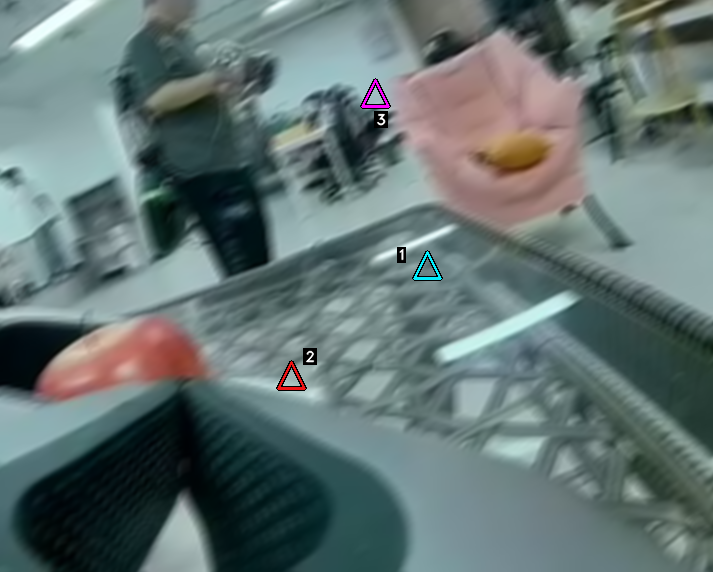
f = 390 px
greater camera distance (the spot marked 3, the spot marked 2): spot marked 3
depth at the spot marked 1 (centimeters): 36.8
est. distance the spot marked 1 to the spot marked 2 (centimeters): 15.7
